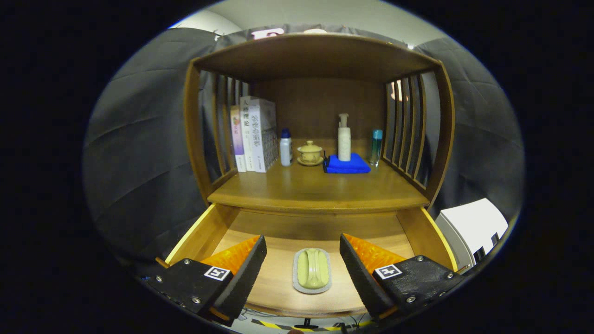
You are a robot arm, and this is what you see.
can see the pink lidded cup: No
